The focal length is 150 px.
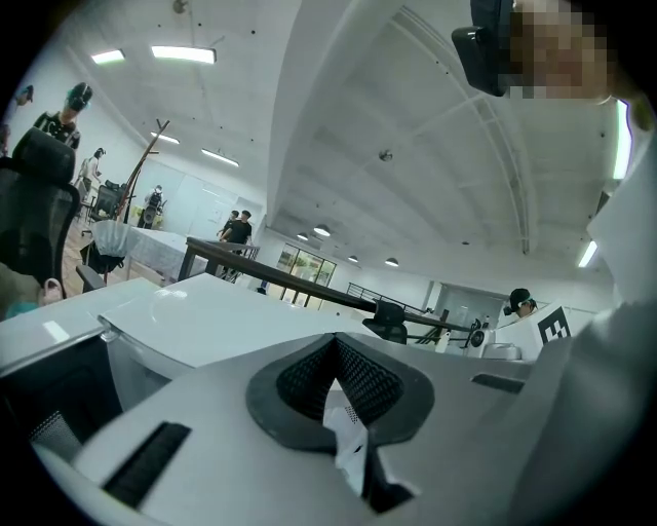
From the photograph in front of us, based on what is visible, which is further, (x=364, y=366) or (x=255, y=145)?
(x=255, y=145)

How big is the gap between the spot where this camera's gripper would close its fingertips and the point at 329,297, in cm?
85.8

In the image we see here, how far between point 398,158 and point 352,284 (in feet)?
14.856

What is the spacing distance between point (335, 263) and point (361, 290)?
1483 mm

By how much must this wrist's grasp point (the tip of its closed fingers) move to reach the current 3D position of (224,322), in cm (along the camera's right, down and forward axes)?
(-14.1, 2.3, 5.5)

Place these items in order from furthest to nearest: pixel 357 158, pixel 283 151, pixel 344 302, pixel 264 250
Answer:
pixel 264 250
pixel 357 158
pixel 283 151
pixel 344 302

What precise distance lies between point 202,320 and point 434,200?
4.226m

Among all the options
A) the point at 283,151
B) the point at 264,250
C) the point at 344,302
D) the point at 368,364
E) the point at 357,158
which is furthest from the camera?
the point at 264,250

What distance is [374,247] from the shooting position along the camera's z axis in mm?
5880

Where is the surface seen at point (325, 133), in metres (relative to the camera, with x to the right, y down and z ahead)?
(-0.078, -2.388, 2.406)

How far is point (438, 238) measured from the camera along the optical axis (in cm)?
449.8

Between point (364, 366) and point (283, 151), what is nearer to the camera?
point (364, 366)

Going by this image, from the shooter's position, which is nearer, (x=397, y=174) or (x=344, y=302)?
(x=344, y=302)

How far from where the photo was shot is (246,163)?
369.2 cm

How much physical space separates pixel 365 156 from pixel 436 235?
3.435 m

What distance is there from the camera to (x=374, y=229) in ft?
17.007

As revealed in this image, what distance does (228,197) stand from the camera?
3779mm

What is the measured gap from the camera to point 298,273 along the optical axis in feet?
18.870

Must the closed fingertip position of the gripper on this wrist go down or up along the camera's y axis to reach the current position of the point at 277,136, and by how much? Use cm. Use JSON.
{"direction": "up", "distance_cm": 130.4}

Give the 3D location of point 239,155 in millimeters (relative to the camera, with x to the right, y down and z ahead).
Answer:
(-2508, -2930, 3454)

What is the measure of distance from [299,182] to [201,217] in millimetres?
2899

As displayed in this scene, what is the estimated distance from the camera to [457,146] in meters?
1.712

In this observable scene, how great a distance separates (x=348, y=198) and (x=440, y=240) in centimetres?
338.9

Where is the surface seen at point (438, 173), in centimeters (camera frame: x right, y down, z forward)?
(210.2, -170.4, 240.0)

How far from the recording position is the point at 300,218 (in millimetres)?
5540

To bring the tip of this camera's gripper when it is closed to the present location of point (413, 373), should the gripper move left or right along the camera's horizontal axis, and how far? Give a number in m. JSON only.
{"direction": "right", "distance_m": 0.030}

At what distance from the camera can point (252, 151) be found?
333.3 centimetres
